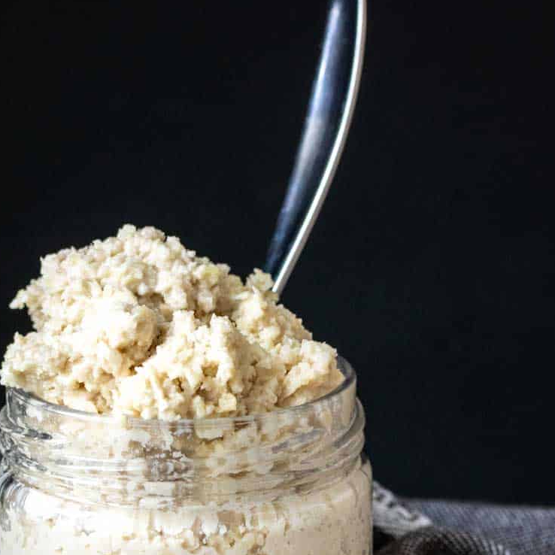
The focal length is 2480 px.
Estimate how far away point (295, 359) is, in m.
0.54
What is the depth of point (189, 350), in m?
0.53
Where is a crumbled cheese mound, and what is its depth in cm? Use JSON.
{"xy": [160, 334], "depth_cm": 54.4}
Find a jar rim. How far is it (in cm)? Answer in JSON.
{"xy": [194, 422], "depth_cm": 52.9}
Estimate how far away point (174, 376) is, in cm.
52.8
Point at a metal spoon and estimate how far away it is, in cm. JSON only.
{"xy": [321, 129], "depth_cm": 60.8}
